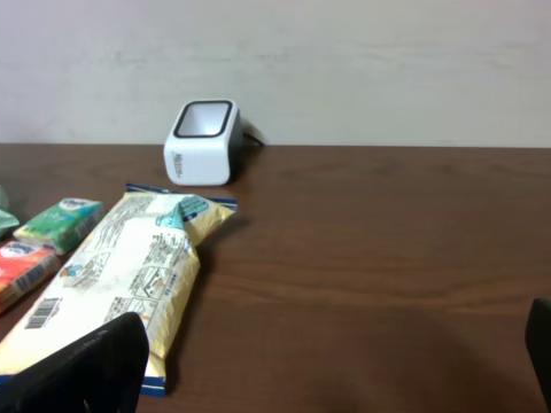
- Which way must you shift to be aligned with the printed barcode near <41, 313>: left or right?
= left
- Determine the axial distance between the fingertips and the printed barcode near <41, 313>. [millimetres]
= 145
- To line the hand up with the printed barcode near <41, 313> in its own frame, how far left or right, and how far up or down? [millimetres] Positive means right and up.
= (-217, -119)
